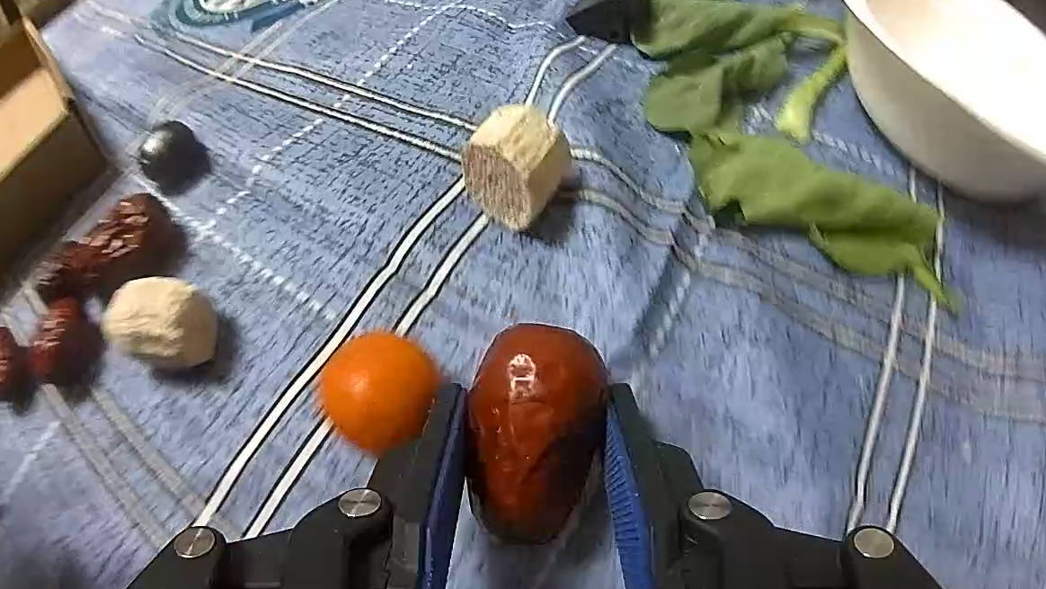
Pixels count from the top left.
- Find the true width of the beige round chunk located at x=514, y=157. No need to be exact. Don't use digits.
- Three centimetres
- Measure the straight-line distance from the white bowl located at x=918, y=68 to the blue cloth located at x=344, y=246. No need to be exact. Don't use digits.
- Nineteen centimetres
